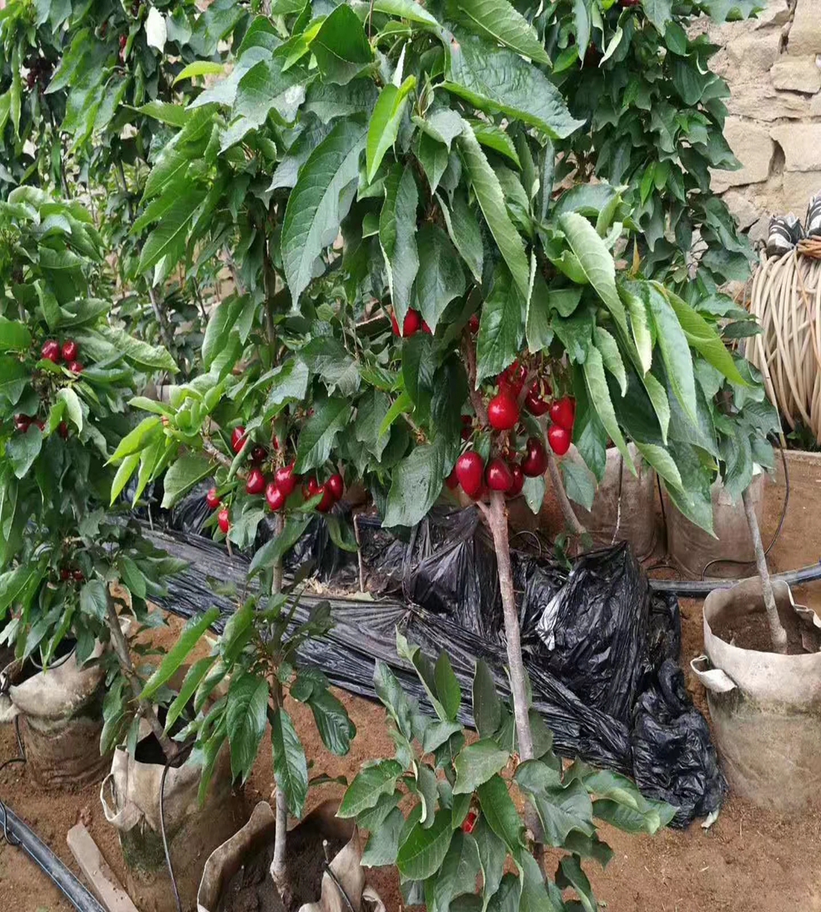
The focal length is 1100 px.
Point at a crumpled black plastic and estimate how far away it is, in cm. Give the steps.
Pixel: (562, 640)
Endpoints: (201, 539), (703, 717)
Apparent size = sqrt((703 - 201)^2 + (717 - 539)^2) = 533 px
Physical size: about 92.5 cm
Depth = focal length * physical size / apparent size = 1100 * 92.5 / 533 = 190.9 cm
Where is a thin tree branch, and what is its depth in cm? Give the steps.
Pixel: (765, 577)
Endpoints: (745, 489), (781, 652)
Apparent size = sqrt((781 - 745)^2 + (652 - 489)^2) = 167 px
Physical size: about 26.9 cm
Depth = focal length * physical size / apparent size = 1100 * 26.9 / 167 = 177.2 cm
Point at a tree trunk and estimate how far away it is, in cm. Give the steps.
Pixel: (511, 622)
Endpoints: (494, 491), (527, 758)
Apparent size = sqrt((527 - 494)^2 + (758 - 491)^2) = 269 px
Physical size: about 29.6 cm
Depth = focal length * physical size / apparent size = 1100 * 29.6 / 269 = 121.0 cm
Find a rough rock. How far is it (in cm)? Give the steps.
Pixel: (746, 153)
Endpoints: (735, 186), (756, 124)
Apparent size = sqrt((756 - 735)^2 + (186 - 124)^2) = 65 px
Physical size: about 16.4 cm
Depth = focal length * physical size / apparent size = 1100 * 16.4 / 65 = 277.5 cm
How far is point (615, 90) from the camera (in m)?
1.680
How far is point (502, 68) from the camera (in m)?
1.039
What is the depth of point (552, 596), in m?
1.947
